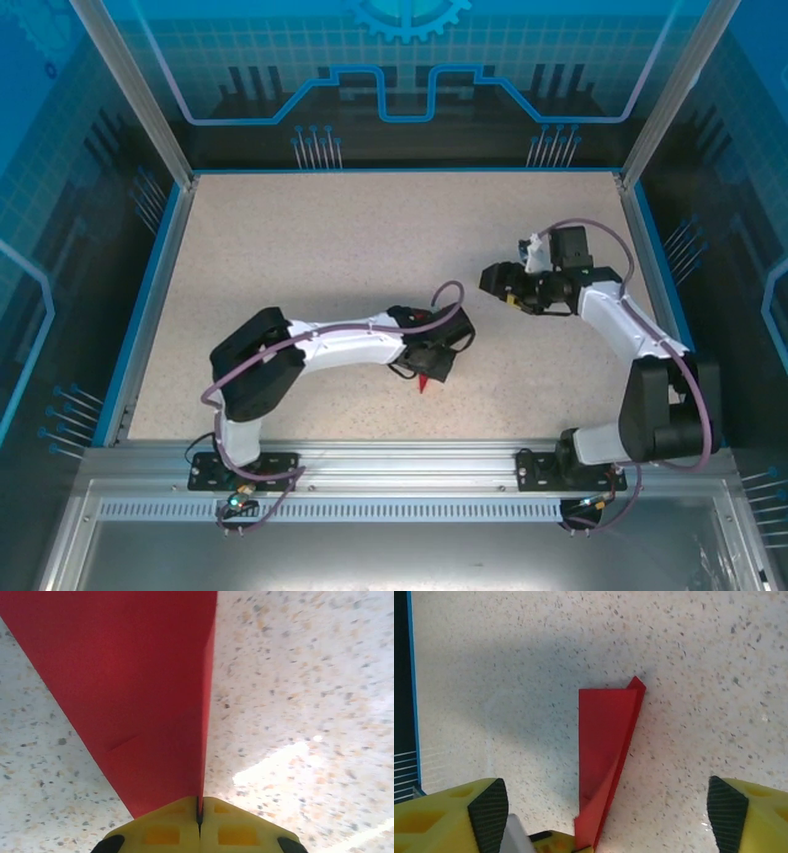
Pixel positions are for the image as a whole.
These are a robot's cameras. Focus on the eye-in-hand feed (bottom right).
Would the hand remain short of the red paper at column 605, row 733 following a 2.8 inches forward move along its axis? Yes
